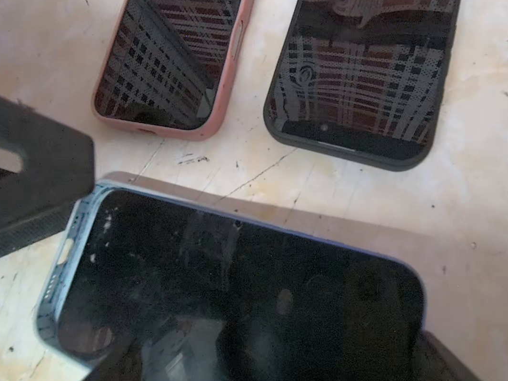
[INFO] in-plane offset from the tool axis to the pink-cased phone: Left by 4 cm; up by 8 cm.
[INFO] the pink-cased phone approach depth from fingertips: 13 cm.
